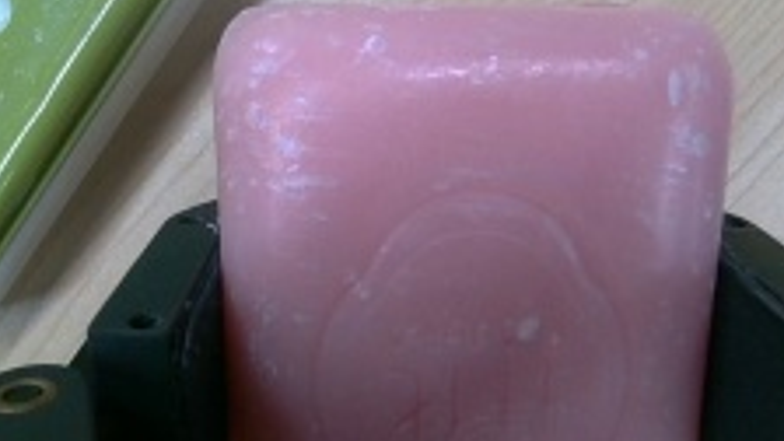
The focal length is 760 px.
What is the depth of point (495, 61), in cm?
7.0
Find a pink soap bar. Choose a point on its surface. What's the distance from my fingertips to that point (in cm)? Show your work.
Where the fingertips would meet: pixel (442, 258), depth ≈ 11.2 cm
Pink soap bar: pixel (474, 148), depth ≈ 7.1 cm
Ahead = object depth - fingertip depth = 7.1 - 11.2 = -4.1 cm
Right of the fingertips ≈ -0.1 cm
Down from the fingertips ≈ -1.1 cm
Distance = √(ahead² + right² + down²) = √((-4.1)² + (-0.1)² + (-1.1)²) = 4.2 cm
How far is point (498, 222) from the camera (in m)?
0.072
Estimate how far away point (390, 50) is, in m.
0.070
